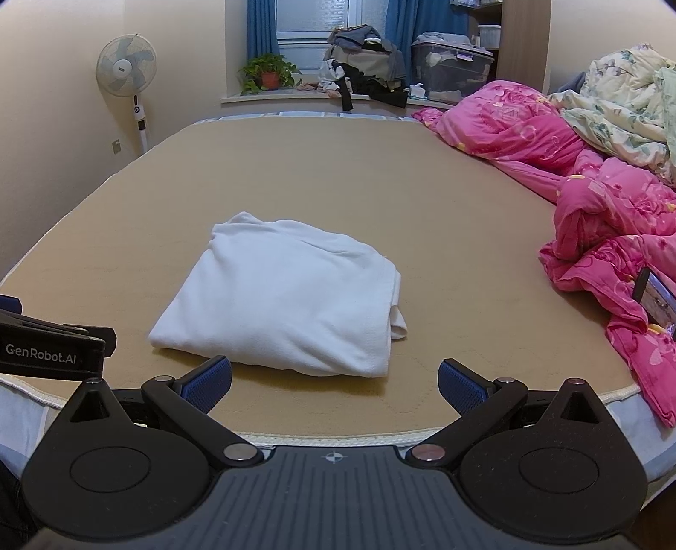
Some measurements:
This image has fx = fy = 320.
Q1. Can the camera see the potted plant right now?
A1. yes

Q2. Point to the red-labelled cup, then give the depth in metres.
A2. red-labelled cup not visible

